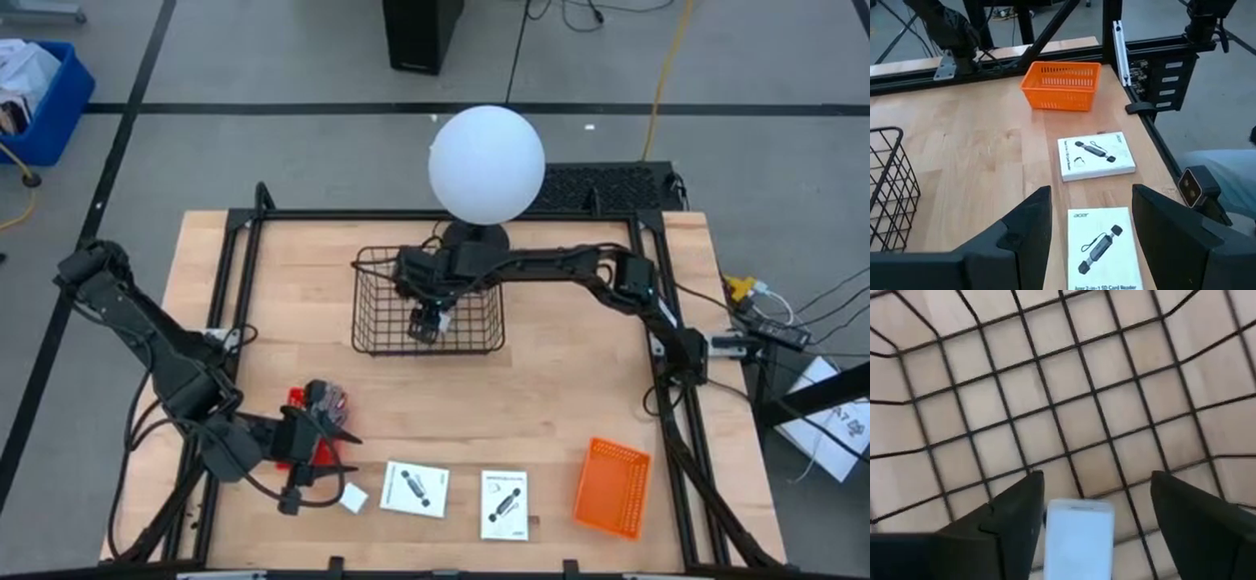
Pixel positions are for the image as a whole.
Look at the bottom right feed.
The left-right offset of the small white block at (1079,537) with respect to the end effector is 7 mm left.
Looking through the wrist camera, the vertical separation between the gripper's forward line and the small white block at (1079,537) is 29 mm down.
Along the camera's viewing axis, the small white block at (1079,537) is 120 mm out.
